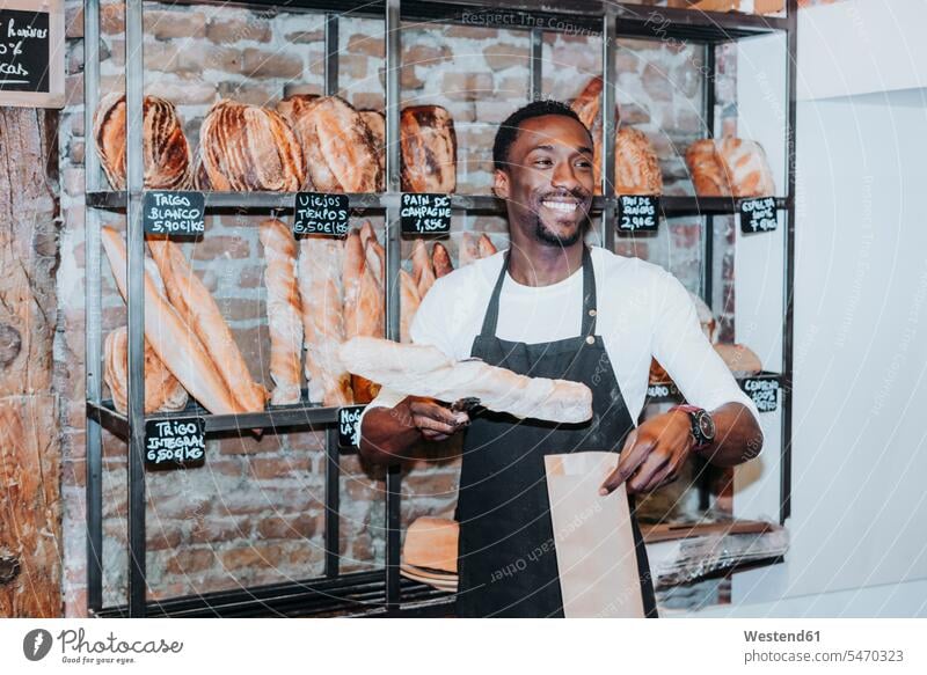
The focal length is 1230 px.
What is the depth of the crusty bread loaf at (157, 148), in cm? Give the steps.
Edge pixels: (150, 94), (149, 189)
Real size ~ 16.6 cm
Size in pixels = sqrt((150 - 149)**2 + (189 - 94)**2) = 95 px
Distance from the camera = focal length * real size / size in pixels = 1230 * 16.6 / 95 = 214.9 cm
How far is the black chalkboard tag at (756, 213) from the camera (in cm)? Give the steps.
Edge pixels: (739, 215), (777, 215)
Real size ~ 8.5 cm
Size in pixels = 777 - 739 = 38 px
Distance from the camera = focal length * real size / size in pixels = 1230 * 8.5 / 38 = 275.1 cm
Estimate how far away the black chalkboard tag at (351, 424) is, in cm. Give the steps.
Edge pixels: (353, 405), (345, 449)
Real size ~ 8.2 cm
Size in pixels = sqrt((353 - 345)**2 + (449 - 405)**2) = 45 px
Distance from the camera = focal length * real size / size in pixels = 1230 * 8.2 / 45 = 224.1 cm
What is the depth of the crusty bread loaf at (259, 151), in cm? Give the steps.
Edge pixels: (199, 148), (301, 148)
Real size ~ 18.4 cm
Size in pixels = 301 - 199 = 102 px
Distance from the camera = focal length * real size / size in pixels = 1230 * 18.4 / 102 = 221.9 cm
